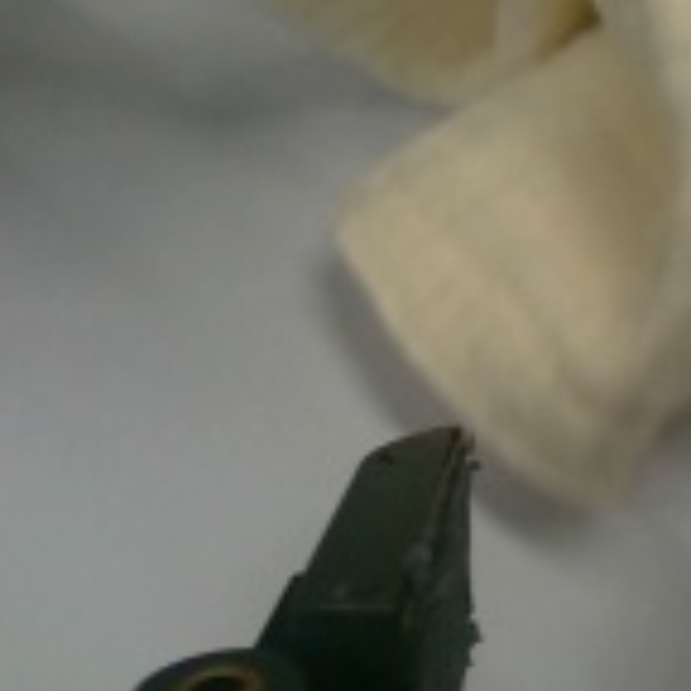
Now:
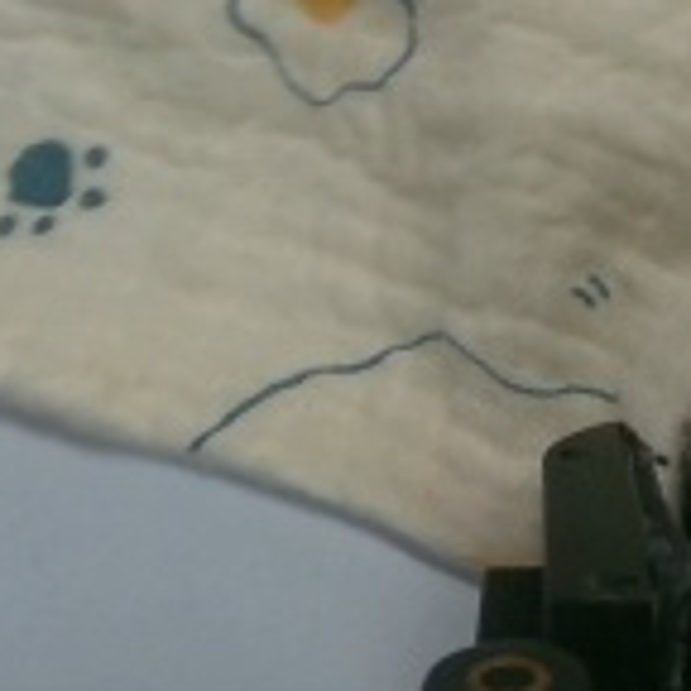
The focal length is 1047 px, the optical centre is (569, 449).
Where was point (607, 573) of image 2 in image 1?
on the gripper
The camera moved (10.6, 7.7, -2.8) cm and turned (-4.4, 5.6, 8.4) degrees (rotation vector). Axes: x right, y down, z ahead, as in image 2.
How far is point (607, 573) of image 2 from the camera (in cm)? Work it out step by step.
In image 1: it moves with the camera, so can't triangulate
Depth ~ 7.9 cm
